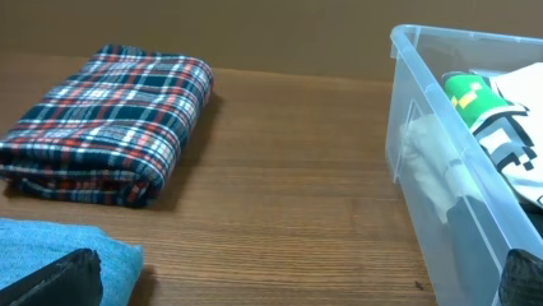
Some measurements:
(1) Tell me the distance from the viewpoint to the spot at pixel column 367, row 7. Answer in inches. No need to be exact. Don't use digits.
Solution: Twenty-one inches
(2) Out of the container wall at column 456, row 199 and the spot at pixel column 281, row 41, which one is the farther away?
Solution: The spot at pixel column 281, row 41
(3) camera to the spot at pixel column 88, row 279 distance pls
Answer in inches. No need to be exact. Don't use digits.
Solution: Four inches
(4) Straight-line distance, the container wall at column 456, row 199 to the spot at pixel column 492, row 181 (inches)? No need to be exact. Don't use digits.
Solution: Two inches
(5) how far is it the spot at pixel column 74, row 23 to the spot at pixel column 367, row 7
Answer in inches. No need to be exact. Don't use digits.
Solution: Sixteen inches
